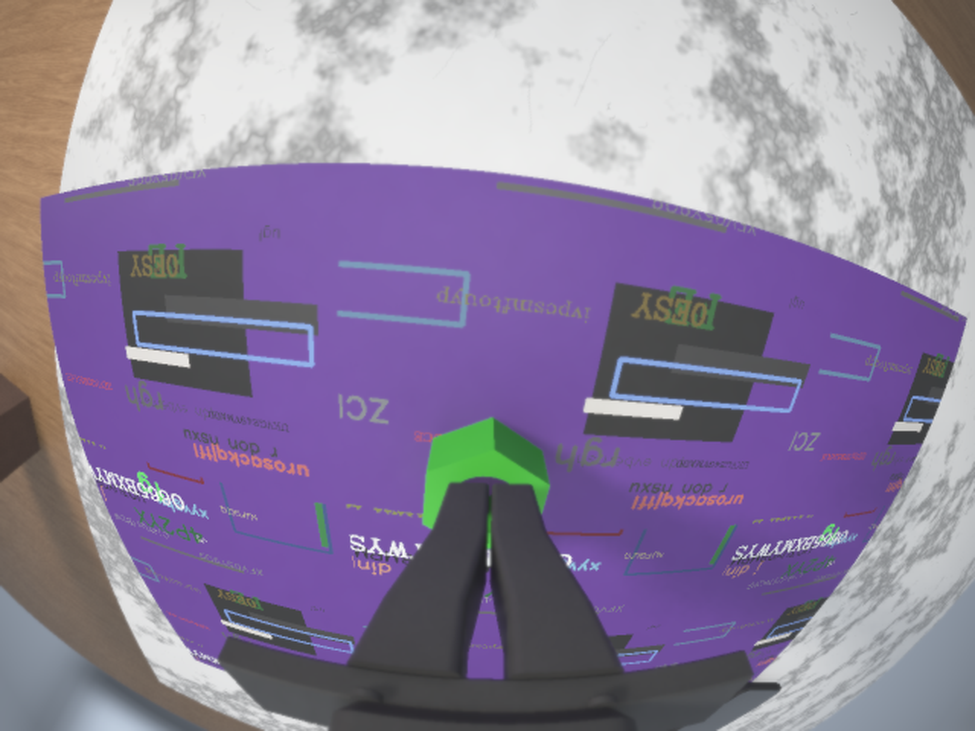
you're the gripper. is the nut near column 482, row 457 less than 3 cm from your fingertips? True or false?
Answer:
True.
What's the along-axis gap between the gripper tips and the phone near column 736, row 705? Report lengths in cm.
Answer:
Roughly 1.3 cm.
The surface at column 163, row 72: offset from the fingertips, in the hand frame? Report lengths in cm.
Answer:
Left 9.7 cm; up 12.3 cm; forward 2.6 cm.
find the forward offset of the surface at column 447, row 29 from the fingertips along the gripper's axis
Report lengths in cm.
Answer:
Roughly 2.8 cm.
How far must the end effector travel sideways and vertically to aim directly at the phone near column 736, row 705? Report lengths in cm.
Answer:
Right 19.1 cm; down 25.0 cm.
